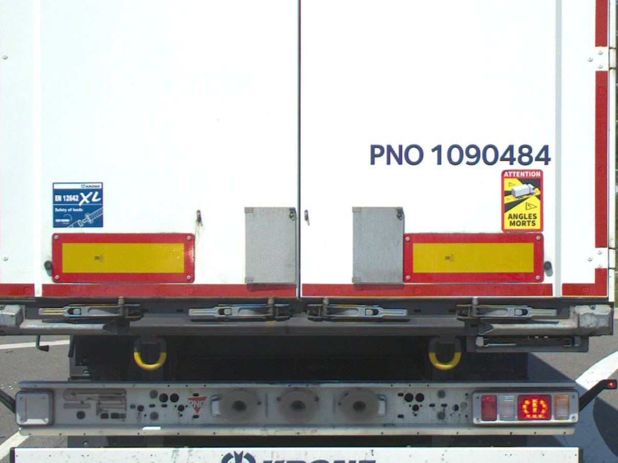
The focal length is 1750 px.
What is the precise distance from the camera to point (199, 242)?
7384mm

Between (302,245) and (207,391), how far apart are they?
2.49 meters

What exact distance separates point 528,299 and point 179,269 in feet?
4.59

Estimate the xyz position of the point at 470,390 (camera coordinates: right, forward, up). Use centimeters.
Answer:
(87, 939, -85)

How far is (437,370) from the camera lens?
885 centimetres

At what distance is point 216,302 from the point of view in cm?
697

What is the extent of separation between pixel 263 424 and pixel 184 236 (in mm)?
855

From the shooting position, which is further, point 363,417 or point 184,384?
point 184,384

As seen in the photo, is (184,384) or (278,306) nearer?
(278,306)

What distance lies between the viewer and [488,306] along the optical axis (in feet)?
22.8

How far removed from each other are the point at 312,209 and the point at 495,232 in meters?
0.78

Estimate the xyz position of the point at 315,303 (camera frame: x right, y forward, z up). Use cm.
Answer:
(2, 695, -28)

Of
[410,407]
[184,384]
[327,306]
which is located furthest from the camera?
[410,407]

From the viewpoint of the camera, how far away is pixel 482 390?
9.38 metres

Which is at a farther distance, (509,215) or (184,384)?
(184,384)

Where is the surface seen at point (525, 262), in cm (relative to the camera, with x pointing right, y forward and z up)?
(87, 696, -12)

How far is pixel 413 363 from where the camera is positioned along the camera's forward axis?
8931mm

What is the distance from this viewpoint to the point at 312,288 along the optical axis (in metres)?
7.36

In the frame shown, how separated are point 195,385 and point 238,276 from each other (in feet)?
7.37

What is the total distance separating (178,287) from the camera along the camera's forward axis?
6958mm

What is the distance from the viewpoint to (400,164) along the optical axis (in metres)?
7.17

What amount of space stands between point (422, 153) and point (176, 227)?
42.6 inches

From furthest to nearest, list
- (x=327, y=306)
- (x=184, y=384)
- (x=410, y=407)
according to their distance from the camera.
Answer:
(x=410, y=407)
(x=184, y=384)
(x=327, y=306)
